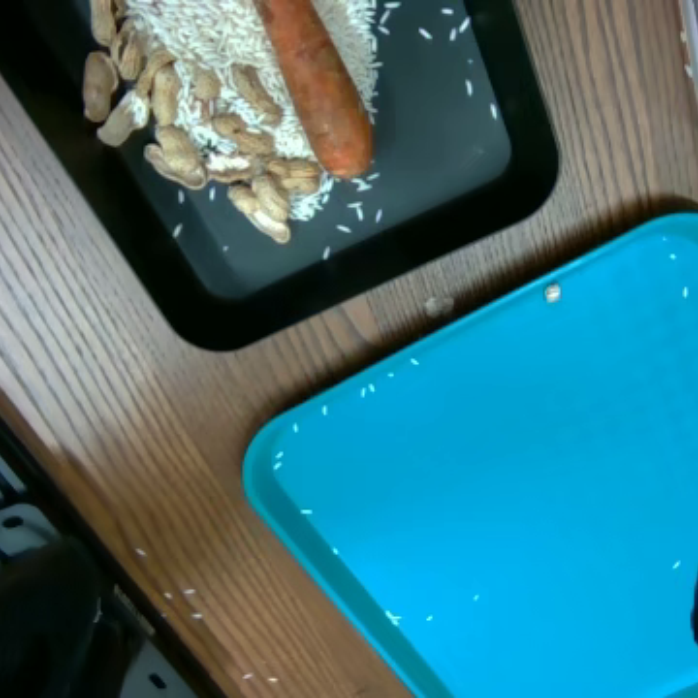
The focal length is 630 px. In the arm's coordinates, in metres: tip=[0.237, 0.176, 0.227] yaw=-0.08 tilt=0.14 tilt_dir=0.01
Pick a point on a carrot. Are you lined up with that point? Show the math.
Carrot: at (324, 95)
Going straight down, the gripper lands at: (331, 215)
Offset right in the picture ~ -0.002 m
Offset up in the picture ~ 0.055 m
Picture right, in the arm's axes = (cos(yaw), sin(yaw)) = (cos(-0.08), sin(-0.08)) = (0.997, -0.080)
Picture up, in the arm's axes = (-sin(yaw), cos(yaw)) = (0.080, 0.997)
Move = offset right * picture right + offset up * picture up = -0.002 * (0.997, -0.080) + 0.055 * (0.080, 0.997) = (0.002, 0.055) m
Goal = tip + move = (0.237, 0.176) + (0.002, 0.055) = (0.239, 0.231) m
Length of the move = sqrt(0.002**2 + 0.055**2) = 0.055 m
Lined up (within 0.02 m)? 0.055 >= 0.02, so no
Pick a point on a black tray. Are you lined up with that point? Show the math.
Black tray: at (466, 158)
Going straight down, the gripper lands at: (331, 215)
Offset right in the picture ~ 0.064 m
Offset up in the picture ~ 0.026 m
Picture right, in the arm's axes = (cos(yaw), sin(yaw)) = (cos(-0.08), sin(-0.08)) = (0.997, -0.080)
Picture up, in the arm's axes = (-sin(yaw), cos(yaw)) = (0.080, 0.997)
Move = offset right * picture right + offset up * picture up = 0.064 * (0.997, -0.080) + 0.026 * (0.080, 0.997) = (0.066, 0.021) m
Goal = tip + move = (0.237, 0.176) + (0.066, 0.021) = (0.303, 0.197) m
Length of the move = sqrt(0.066**2 + 0.021**2) = 0.069 m
Lined up (within 0.02 m)? 0.069 >= 0.02, so no
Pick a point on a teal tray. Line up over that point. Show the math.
Teal tray: at (501, 491)
Going straight down, the gripper lands at: (331, 215)
Offset right in the picture ~ 0.100 m
Offset up in the picture ~ -0.175 m
Picture right, in the arm's axes = (cos(yaw), sin(yaw)) = (cos(-0.08), sin(-0.08)) = (0.997, -0.080)
Picture up, in the arm's axes = (-sin(yaw), cos(yaw)) = (0.080, 0.997)
Move = offset right * picture right + offset up * picture up = 0.100 * (0.997, -0.080) + (-0.175) * (0.080, 0.997) = (0.086, -0.182) m
Goal = tip + move = (0.237, 0.176) + (0.086, -0.182) = (0.323, -0.006) m
Length of the move = sqrt(0.086**2 + (-0.182)**2) = 0.201 m
Lined up before the move (within 0.02 m)? 0.201 >= 0.02, so no
